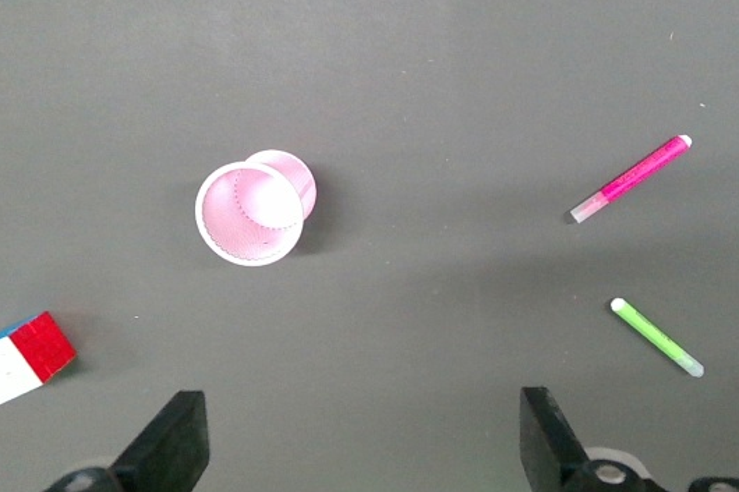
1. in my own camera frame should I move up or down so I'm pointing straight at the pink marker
up
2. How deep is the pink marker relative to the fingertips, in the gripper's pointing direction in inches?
15.0
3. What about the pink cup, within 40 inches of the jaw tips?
Yes.
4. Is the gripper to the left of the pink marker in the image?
Yes.
